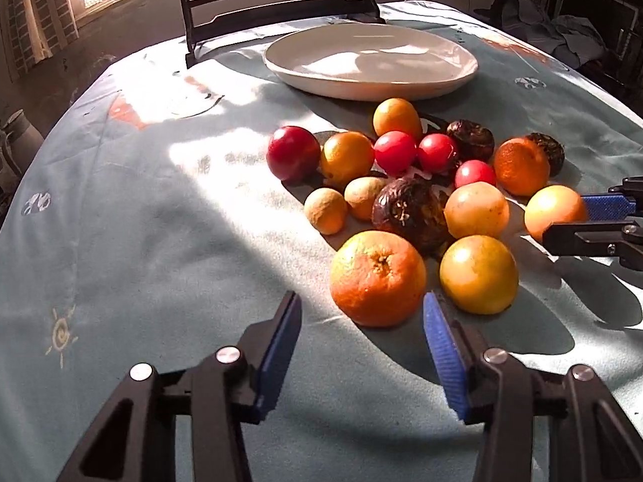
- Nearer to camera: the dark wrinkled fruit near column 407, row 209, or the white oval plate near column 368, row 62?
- It looks like the dark wrinkled fruit is nearer.
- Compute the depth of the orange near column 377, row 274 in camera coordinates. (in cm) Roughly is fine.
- Roughly 13 centimeters.
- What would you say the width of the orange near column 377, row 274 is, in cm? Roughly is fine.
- Looks like 4 centimeters.
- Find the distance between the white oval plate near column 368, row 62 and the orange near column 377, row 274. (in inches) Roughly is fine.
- Approximately 13 inches.
